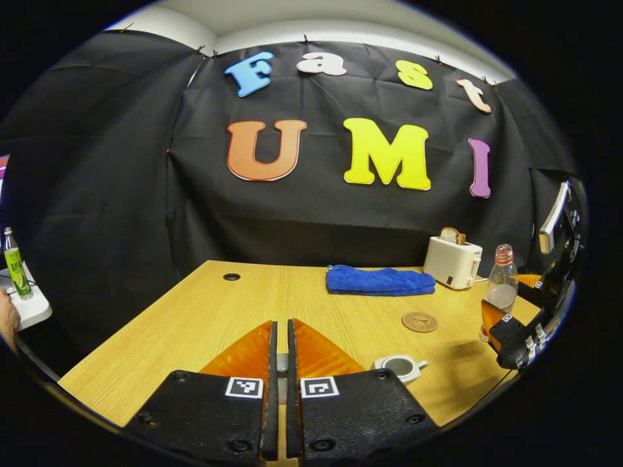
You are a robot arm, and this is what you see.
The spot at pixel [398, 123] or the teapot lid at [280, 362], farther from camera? spot at pixel [398, 123]
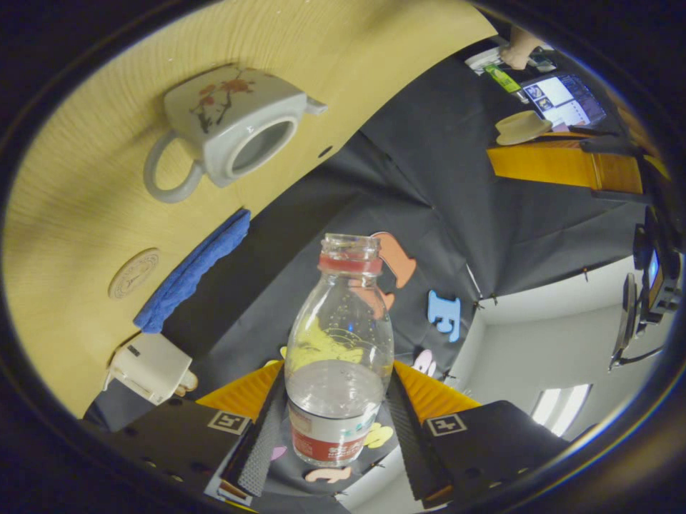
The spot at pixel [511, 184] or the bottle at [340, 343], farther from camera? spot at pixel [511, 184]
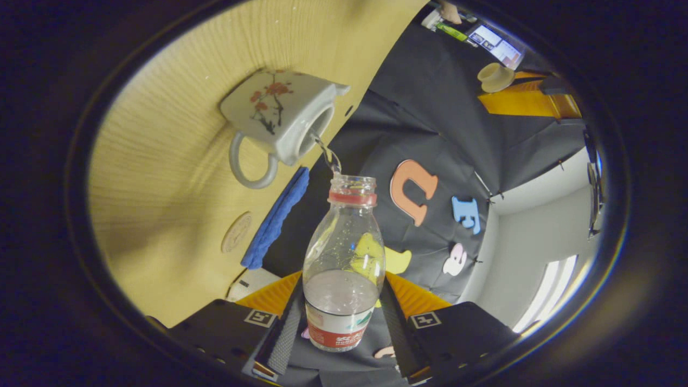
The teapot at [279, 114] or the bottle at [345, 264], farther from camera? bottle
